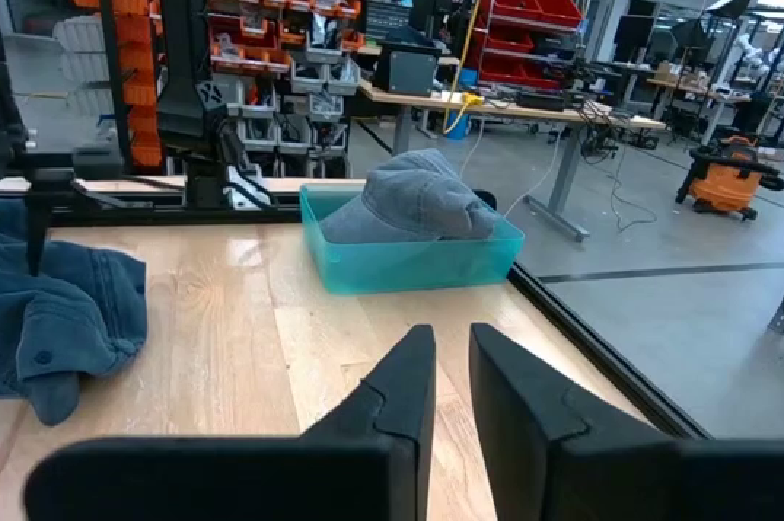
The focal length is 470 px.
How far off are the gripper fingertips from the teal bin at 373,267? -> 42 centimeters
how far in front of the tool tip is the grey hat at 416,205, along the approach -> 41 centimeters
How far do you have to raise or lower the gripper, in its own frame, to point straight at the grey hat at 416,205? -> down 7 centimeters
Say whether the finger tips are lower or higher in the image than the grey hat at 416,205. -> lower
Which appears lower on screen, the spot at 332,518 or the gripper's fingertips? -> the spot at 332,518
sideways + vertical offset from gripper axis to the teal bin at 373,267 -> left 4 centimeters, down 13 centimeters
